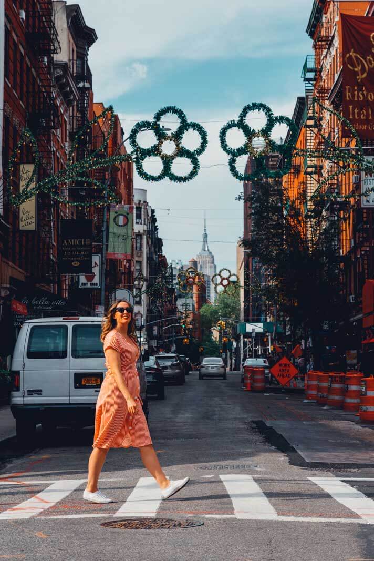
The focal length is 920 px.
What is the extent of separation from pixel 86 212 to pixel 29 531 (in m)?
45.1

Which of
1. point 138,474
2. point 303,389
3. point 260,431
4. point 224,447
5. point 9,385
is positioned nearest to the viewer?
point 138,474

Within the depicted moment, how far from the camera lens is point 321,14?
6325 centimetres

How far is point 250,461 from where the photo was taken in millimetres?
12336

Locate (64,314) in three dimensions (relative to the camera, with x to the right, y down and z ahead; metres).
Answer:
(-5.54, 1.55, 41.56)

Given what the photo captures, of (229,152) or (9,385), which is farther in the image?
(9,385)

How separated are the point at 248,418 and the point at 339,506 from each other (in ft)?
41.8

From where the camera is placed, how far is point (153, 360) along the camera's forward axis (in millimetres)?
33344

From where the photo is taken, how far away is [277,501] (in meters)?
8.80

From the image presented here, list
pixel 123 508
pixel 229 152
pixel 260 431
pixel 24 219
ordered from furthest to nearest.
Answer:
1. pixel 24 219
2. pixel 229 152
3. pixel 260 431
4. pixel 123 508

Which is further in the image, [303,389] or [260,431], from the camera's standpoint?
[303,389]

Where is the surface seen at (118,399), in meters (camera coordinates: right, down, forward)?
(-0.63, 1.10, 8.47)

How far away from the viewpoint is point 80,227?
36812 mm

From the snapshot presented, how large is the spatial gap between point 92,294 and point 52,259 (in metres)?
21.7

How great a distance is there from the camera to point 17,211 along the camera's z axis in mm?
35188

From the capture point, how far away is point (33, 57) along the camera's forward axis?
130 feet

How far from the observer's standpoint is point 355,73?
19.8 m

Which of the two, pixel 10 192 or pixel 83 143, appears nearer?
pixel 10 192

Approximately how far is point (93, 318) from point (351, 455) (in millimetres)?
4917

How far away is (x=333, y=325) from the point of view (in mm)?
51219

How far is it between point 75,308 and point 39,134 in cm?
790

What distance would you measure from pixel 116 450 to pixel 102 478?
142 inches

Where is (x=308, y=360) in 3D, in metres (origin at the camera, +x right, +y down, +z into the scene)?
(8.15, 5.41, 61.69)
